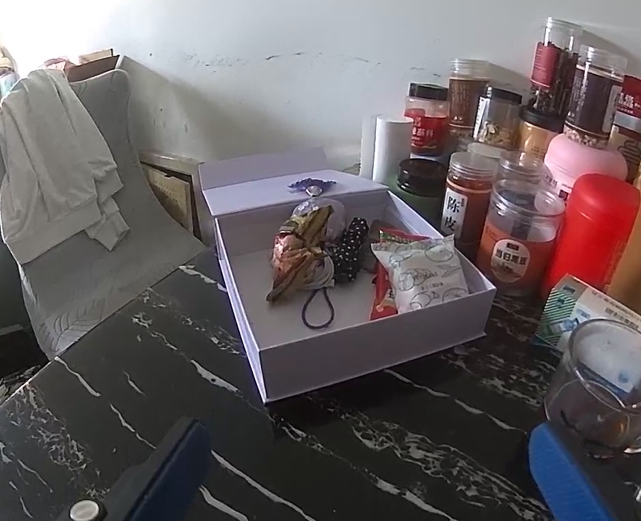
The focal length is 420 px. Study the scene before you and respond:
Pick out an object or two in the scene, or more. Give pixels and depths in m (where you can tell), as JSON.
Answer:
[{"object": "dark hair tie", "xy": [318, 312]}, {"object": "glass cup", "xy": [611, 384]}, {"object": "snack packet", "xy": [420, 275], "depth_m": 0.377}, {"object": "red canister", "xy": [594, 234], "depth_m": 0.345}, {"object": "crinkled wrapper", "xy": [297, 254], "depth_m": 0.394}, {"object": "white box", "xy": [372, 350], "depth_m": 0.343}]

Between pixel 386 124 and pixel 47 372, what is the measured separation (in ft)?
1.698

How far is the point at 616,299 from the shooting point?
34.4 cm

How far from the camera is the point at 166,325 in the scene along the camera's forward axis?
41.2 cm

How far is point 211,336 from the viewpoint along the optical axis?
1.302 feet

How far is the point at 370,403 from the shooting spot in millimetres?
331

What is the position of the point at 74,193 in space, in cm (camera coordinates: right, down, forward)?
(-59.2, -17.2, 87.0)

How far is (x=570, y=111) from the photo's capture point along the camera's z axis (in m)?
0.413

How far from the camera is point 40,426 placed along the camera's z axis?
29.8 centimetres

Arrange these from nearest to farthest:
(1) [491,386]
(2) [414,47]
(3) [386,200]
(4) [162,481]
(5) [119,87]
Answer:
1. (4) [162,481]
2. (1) [491,386]
3. (3) [386,200]
4. (2) [414,47]
5. (5) [119,87]

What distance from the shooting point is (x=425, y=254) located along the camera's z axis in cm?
39.1

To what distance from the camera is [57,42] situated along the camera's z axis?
4.142 feet

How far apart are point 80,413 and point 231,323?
0.579 feet

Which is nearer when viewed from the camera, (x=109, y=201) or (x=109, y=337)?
(x=109, y=337)

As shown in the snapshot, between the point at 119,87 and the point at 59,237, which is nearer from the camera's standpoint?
the point at 59,237

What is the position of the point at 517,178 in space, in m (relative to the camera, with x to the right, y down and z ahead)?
(0.231, -0.102, 0.452)

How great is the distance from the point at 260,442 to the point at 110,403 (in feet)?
0.478

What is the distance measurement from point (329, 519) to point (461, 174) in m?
0.394
